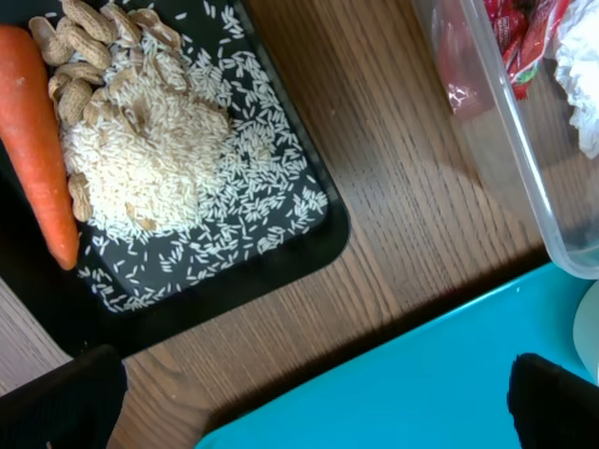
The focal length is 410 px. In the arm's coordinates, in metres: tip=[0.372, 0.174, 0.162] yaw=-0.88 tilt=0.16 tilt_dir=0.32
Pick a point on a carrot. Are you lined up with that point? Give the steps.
Carrot: at (10, 74)
Spot straight below the gripper: (302, 199)
Gap right in the picture ≈ -0.145 m
Gap up in the picture ≈ 0.072 m
Picture right, in the arm's axes = (cos(yaw), sin(yaw)) = (cos(-0.88), sin(-0.88)) = (0.637, -0.771)
Picture up, in the arm's axes = (-sin(yaw), cos(yaw)) = (0.771, 0.637)
Move = gap right × picture right + gap up × picture up = -0.145 × (0.637, -0.771) + 0.072 × (0.771, 0.637) = (-0.037, 0.158) m
Goal = tip + move = (0.372, 0.174) + (-0.037, 0.158) = (0.335, 0.332) m
Distance to move = √((-0.037)² + 0.158²) = 0.162 m
Lined up (within 0.02 m)? 0.162 ≥ 0.02, so no
